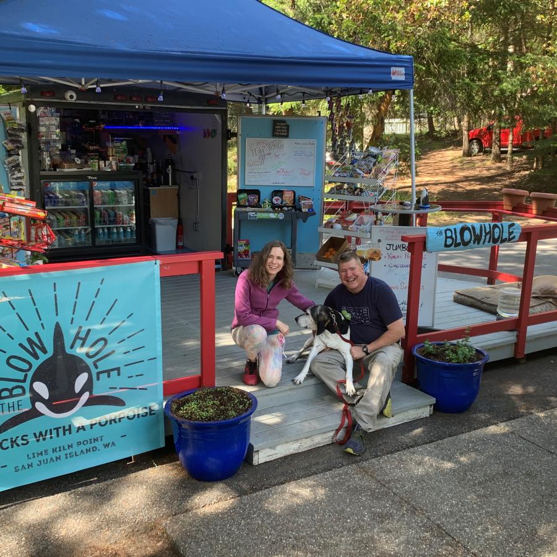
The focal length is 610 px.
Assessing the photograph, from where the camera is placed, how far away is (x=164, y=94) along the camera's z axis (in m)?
7.61

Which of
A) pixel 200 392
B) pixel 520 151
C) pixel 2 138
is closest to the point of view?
pixel 200 392

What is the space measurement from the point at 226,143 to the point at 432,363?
15.7ft

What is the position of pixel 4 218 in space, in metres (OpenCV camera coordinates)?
(-1.82, -0.40, 4.08)

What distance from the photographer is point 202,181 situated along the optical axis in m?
8.75

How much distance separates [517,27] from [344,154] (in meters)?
10.8

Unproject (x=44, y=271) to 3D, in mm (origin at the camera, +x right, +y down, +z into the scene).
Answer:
(-1248, -38, 3264)

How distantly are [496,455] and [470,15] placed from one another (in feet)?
39.2

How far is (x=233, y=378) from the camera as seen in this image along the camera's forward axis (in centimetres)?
453

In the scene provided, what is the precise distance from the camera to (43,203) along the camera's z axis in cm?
756

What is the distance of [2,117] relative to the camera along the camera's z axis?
6238mm

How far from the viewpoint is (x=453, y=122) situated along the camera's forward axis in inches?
1118

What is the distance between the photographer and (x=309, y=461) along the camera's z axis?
153 inches

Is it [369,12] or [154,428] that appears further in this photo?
[369,12]

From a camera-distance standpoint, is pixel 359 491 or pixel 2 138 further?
pixel 2 138

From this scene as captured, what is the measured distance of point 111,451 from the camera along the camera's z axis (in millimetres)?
3682

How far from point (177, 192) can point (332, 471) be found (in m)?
6.57

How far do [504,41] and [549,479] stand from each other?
1435 centimetres

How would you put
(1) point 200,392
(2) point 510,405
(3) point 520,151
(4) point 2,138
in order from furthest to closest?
(3) point 520,151 → (4) point 2,138 → (2) point 510,405 → (1) point 200,392

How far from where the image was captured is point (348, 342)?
14.4 ft

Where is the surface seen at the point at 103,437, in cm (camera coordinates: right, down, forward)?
(-104, 95, 363)

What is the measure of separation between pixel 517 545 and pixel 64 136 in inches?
291
